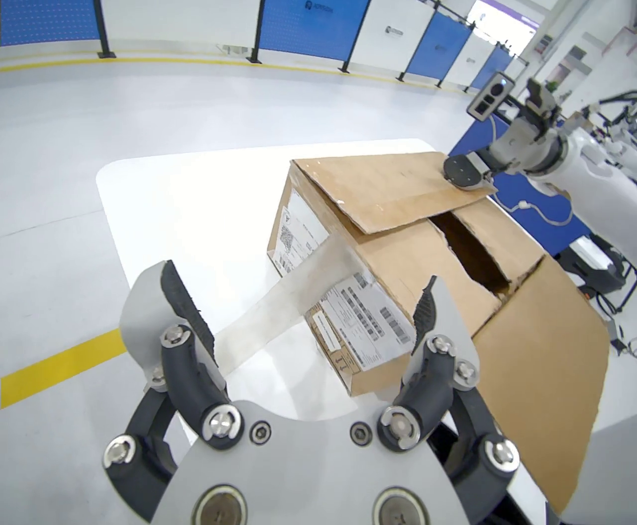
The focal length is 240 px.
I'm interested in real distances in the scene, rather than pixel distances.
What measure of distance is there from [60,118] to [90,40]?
3.603ft

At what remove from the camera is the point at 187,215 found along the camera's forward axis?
1.200 ft

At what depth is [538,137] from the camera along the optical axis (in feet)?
0.90

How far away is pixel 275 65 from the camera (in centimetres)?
273.4

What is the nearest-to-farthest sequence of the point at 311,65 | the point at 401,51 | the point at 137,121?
the point at 137,121 → the point at 311,65 → the point at 401,51

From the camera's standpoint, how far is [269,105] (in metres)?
2.09

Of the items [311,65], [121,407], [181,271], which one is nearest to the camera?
[181,271]

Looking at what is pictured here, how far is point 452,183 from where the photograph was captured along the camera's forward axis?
13.12 inches

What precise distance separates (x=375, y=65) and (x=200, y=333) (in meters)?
4.74

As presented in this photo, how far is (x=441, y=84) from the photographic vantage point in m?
4.48

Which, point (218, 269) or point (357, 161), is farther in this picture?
point (218, 269)

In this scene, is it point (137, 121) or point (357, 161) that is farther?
point (137, 121)

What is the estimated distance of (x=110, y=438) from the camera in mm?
674

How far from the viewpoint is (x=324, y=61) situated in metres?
3.05

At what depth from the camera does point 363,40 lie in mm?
3062

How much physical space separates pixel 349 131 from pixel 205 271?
95.10 inches

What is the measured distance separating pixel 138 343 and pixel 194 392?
0.03 metres

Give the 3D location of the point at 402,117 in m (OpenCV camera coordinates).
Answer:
(1.210, -1.936, 2.982)

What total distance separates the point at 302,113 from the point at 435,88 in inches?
164.78

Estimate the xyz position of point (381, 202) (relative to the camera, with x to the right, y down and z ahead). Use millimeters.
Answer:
(76, -68, 247)

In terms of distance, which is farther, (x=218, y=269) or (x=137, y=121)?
(x=137, y=121)

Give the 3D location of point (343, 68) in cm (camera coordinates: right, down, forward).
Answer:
(49.5, -283.3, 325.0)

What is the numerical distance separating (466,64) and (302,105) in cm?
429.3
